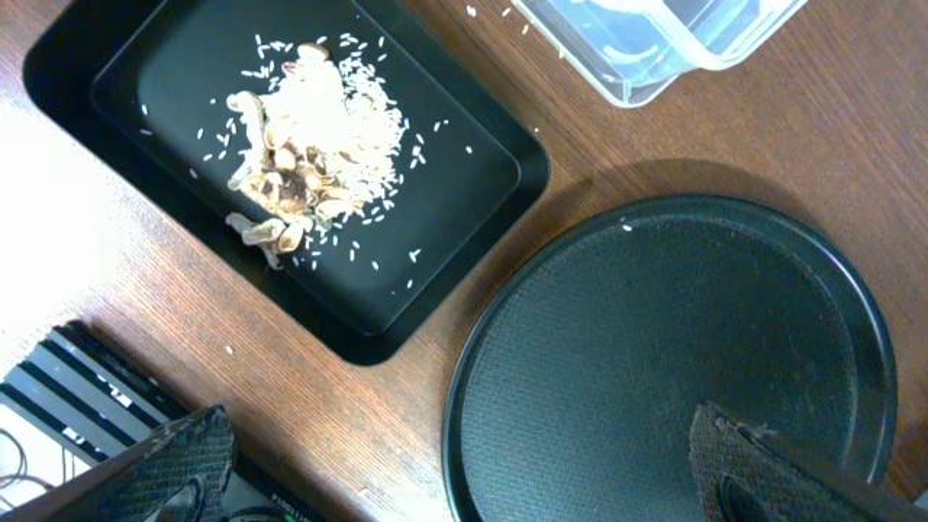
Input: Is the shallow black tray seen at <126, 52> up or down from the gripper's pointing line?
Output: up
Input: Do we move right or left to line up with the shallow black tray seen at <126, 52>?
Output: left
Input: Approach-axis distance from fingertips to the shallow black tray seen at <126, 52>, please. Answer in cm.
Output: 26.0
